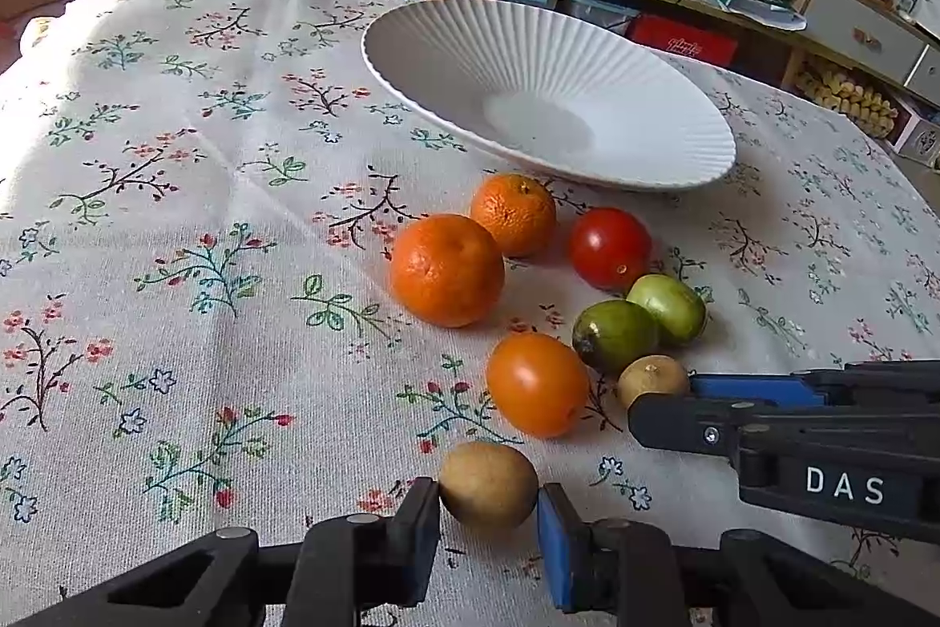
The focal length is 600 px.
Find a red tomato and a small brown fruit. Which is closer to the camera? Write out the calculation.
Red tomato: pixel (608, 246), depth ≈ 23.7 cm
Small brown fruit: pixel (487, 483), depth ≈ 14.7 cm
Comparison: 14.7 < 23.7
Closer: small brown fruit
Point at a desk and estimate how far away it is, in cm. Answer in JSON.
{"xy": [103, 147], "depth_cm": 23.6}
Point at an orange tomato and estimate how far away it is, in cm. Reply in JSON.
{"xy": [537, 383], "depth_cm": 18.6}
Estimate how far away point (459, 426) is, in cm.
19.5
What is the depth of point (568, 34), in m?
0.354
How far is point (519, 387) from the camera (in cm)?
18.6
